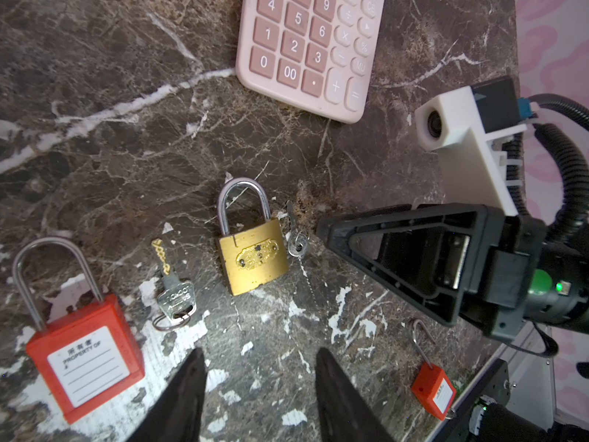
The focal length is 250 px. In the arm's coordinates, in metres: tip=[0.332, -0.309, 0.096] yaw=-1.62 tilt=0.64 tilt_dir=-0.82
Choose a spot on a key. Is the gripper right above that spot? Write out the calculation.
Key: at (176, 300)
Going straight down, the gripper lands at: (197, 297)
Gap right in the picture ≈ -0.015 m
Gap up in the picture ≈ 0.001 m
Picture right, in the arm's axes = (cos(yaw), sin(yaw)) = (cos(-1.62), sin(-1.62)) = (-0.049, -0.999)
Picture up, in the arm's axes = (-sin(yaw), cos(yaw)) = (0.999, -0.049)
Move = gap right · picture right + gap up · picture up = -0.015 · (-0.049, -0.999) + 0.001 · (0.999, -0.049) = (0.002, 0.015) m
New position = tip + move = (0.332, -0.309) + (0.002, 0.015) = (0.334, -0.294) m
Distance to move = √(0.002² + 0.015²) = 0.015 m
Lined up (within 0.02 m)? 0.015 < 0.02, so yes
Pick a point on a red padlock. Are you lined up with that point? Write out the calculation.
Red padlock: at (433, 390)
Going straight down, the gripper lands at: (197, 297)
Gap right in the picture ≈ 0.260 m
Gap up in the picture ≈ -0.131 m
Picture right, in the arm's axes = (cos(yaw), sin(yaw)) = (cos(-1.62), sin(-1.62)) = (-0.049, -0.999)
Picture up, in the arm's axes = (-sin(yaw), cos(yaw)) = (0.999, -0.049)
Move = gap right · picture right + gap up · picture up = 0.260 · (-0.049, -0.999) + (-0.131) · (0.999, -0.049) = (-0.144, -0.253) m
New position = tip + move = (0.332, -0.309) + (-0.144, -0.253) = (0.188, -0.562) m
Distance to move = √((-0.144)² + (-0.253)²) = 0.291 m
Lined up (within 0.02 m)? 0.291 ≥ 0.02, so no
